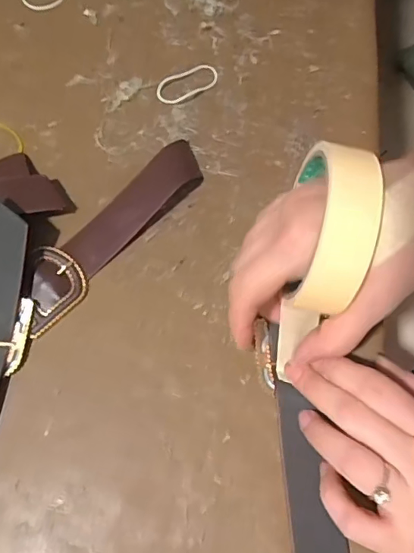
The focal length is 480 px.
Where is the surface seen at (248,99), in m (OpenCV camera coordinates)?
(0.032, -0.136, 0.370)

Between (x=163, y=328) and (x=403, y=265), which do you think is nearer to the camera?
(x=403, y=265)

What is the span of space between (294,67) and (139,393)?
0.28 metres

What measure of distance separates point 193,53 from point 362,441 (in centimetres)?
31.3

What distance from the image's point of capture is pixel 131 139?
1.179ft

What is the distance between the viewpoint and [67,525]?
0.875 ft

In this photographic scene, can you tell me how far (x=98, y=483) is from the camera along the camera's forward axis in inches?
10.75

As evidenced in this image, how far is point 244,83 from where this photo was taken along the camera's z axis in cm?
37.7

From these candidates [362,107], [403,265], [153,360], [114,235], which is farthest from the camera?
[362,107]

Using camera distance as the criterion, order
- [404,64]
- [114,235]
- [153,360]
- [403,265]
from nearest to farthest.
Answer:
1. [403,265]
2. [153,360]
3. [114,235]
4. [404,64]

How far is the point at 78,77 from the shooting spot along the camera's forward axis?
15.01 inches

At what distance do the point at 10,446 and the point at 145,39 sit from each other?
0.32 metres

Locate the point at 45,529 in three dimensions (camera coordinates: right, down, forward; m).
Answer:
(-0.087, 0.137, 0.266)

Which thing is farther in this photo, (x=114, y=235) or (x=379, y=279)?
(x=114, y=235)

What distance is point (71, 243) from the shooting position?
1.074 ft

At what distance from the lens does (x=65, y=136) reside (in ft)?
1.18

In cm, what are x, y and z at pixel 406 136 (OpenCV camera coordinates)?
(55.2, -38.6, 131.2)

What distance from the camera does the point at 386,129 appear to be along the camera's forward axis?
4.350ft

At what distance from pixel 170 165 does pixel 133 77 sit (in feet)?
0.31

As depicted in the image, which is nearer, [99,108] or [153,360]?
[153,360]

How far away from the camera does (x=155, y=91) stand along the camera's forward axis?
37.4 centimetres

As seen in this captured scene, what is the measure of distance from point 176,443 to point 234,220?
148 mm

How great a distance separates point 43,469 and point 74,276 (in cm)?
11.6
